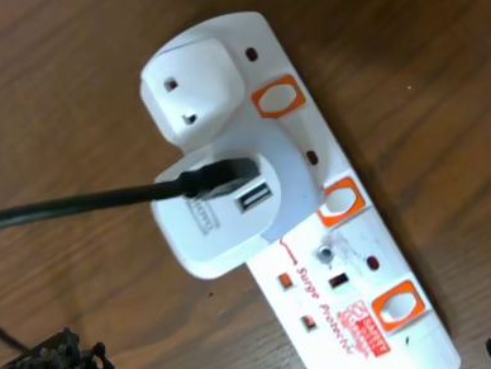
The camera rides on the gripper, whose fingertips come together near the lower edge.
Prompt: What's the sideways correction so the jaws line up with the orange-rimmed switches @ (x=338, y=203)? Use inches. Tell me briefly.
Response: Roughly 1.2 inches right.

Prompt: Distance, please: fingertips to the white adapter @ (x=213, y=220). Use inches. Tell me briefly.
Response: The white adapter @ (x=213, y=220) is 3.1 inches away.

